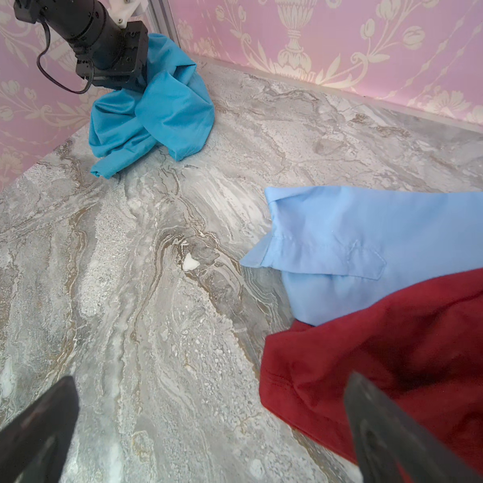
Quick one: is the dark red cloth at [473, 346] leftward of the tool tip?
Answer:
no
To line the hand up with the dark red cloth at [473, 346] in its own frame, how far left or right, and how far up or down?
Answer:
It's 16.1cm right and 4.1cm down.
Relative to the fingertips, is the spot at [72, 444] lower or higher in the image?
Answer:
The spot at [72, 444] is lower in the image.
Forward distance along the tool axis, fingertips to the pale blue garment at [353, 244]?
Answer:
Still 15.4cm.
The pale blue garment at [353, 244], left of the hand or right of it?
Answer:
Pretty sure it's right.
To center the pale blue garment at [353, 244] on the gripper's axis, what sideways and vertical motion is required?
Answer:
Shift 13.4cm right and 3.0cm down.
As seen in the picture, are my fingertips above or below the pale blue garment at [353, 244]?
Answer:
In the picture, the fingertips are below the pale blue garment at [353, 244].
